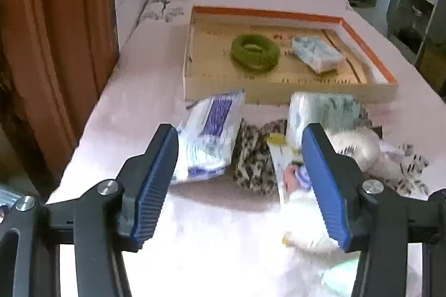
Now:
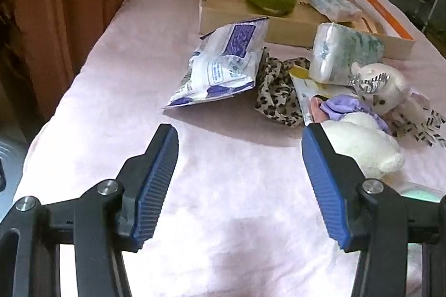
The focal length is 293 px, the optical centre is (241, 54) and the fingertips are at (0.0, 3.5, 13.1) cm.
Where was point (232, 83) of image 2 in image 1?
[208, 165]
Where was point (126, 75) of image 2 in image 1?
[118, 150]
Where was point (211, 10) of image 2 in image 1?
[193, 79]
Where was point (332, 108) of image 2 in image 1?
[303, 177]
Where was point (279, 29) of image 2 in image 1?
[260, 90]
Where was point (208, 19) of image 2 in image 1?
[193, 84]
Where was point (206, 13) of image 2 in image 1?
[189, 81]
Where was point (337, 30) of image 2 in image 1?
[309, 100]
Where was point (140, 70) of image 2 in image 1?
[130, 144]
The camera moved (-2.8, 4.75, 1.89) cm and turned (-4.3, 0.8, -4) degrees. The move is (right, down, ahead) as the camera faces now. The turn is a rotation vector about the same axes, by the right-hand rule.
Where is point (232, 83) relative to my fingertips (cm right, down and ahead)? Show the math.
Match in image 1: (208, 165)
Lens distortion: too large to triangulate
Estimated depth: about 20.2 cm
Right of the camera = (x - centre x) * depth / focal length = (232 - 241) * 20.2 / 293 = -0.6 cm
Down from the camera = (y - centre y) * depth / focal length = (83 - 54) * 20.2 / 293 = 2.0 cm
Offset = (right, down, depth) - fingertips = (-0.6, 2.0, 20.2) - (0.0, 3.5, 13.1) = (-0.6, -1.5, 7.1) cm
Between the fingers? no
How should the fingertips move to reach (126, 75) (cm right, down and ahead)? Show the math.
Match in image 1: (118, 150)
Lens distortion: too large to triangulate
Estimated depth: about 25.0 cm
Right of the camera: about -10.4 cm
Down from the camera: about 1.9 cm
Offset = (right, down, depth) - fingertips = (-10.4, 1.9, 25.0) - (0.0, 3.5, 13.1) = (-10.4, -1.6, 11.9) cm
Between the fingers? no
